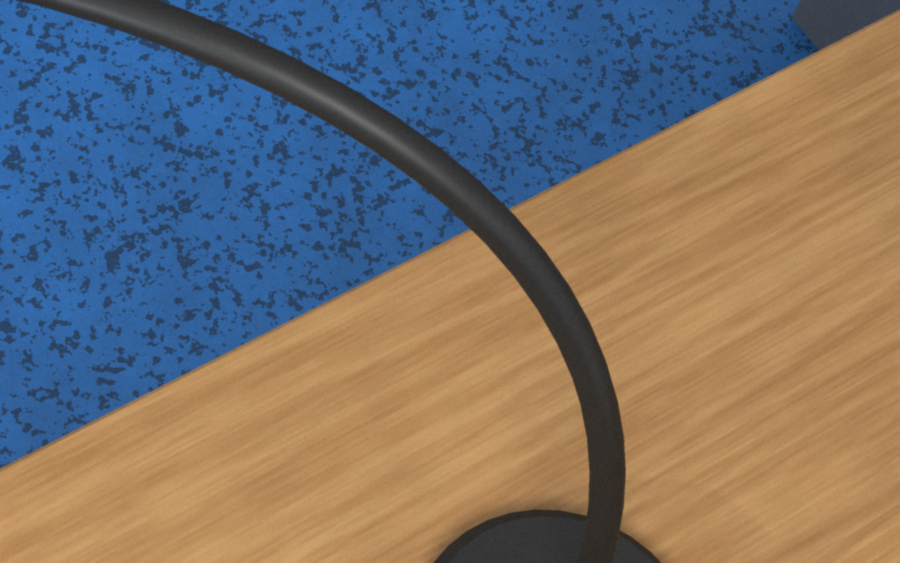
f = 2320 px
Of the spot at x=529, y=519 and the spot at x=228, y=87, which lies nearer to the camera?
spot at x=529, y=519
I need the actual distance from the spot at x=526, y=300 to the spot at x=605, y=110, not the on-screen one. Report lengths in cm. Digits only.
89
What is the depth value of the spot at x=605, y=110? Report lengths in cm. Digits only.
182
